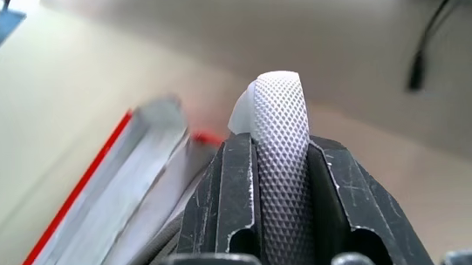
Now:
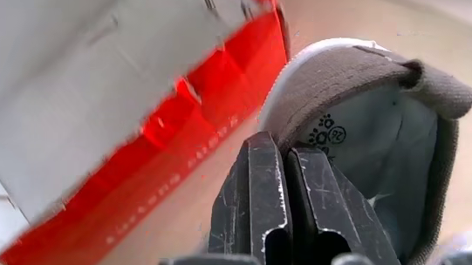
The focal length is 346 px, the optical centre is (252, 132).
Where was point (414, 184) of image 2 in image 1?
out of view
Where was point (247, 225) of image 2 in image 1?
on the gripper
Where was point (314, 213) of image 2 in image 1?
on the gripper
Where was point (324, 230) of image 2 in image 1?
on the gripper
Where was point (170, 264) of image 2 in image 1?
on the gripper
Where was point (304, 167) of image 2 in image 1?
on the gripper
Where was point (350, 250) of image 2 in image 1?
on the gripper
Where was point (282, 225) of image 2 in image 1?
on the gripper
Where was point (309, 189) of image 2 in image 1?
on the gripper
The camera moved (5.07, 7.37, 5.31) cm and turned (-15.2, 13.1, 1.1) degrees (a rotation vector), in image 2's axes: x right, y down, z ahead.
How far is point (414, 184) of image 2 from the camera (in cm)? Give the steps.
Same point in image 1: out of view, so can't triangulate
Depth by eye ≈ 11.9 cm
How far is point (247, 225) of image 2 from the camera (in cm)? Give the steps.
Same point in image 1: it moves with the camera, so can't triangulate
Depth by eye ≈ 6.1 cm
